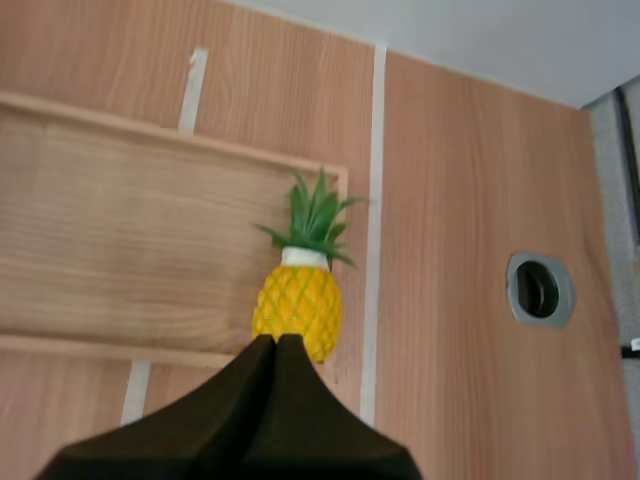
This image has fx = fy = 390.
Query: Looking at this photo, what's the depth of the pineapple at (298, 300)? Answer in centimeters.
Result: Around 23.4 cm
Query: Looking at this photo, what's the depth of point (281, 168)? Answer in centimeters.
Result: Around 30.5 cm
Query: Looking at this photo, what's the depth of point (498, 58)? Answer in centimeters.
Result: Around 38.6 cm
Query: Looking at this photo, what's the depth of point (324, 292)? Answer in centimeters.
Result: Around 24.1 cm
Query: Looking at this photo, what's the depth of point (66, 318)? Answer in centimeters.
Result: Around 24.6 cm
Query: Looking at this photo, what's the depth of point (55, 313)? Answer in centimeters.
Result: Around 24.5 cm
